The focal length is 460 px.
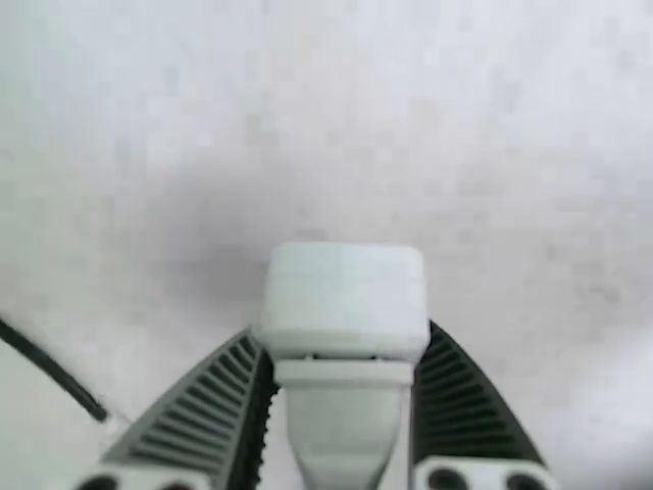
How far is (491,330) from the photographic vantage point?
5.65 inches

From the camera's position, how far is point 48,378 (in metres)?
0.163

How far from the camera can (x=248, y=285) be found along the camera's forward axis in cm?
13.6

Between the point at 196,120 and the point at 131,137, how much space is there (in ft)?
0.054

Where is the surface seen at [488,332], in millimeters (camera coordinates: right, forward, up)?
(53, 144, -29)

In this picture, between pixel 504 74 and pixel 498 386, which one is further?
pixel 498 386

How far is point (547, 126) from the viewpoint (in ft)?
0.335

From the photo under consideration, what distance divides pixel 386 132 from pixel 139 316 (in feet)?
0.311

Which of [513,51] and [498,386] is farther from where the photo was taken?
[498,386]

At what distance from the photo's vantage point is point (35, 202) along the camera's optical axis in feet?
0.392

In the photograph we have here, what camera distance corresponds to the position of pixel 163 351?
6.08 inches

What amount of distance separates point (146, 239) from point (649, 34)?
123 mm

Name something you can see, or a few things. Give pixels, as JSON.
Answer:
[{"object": "white plug", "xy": [346, 296]}]

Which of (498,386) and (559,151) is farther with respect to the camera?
(498,386)

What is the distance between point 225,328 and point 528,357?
0.321 feet

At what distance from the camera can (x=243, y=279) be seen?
0.134 m

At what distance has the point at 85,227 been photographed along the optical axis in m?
0.124

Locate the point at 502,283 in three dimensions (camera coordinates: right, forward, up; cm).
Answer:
(5.2, 13.1, -1.2)
